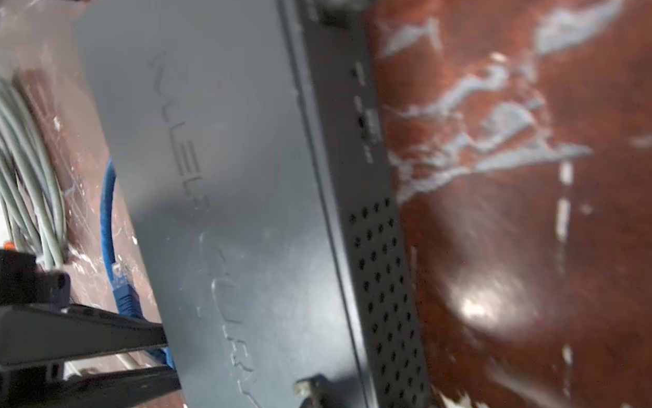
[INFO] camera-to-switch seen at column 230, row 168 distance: 9 cm
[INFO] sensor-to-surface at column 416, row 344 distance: 9 cm
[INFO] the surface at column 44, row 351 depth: 15 cm
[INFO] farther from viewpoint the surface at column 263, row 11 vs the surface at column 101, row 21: The surface at column 101, row 21
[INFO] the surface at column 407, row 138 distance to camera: 9 cm
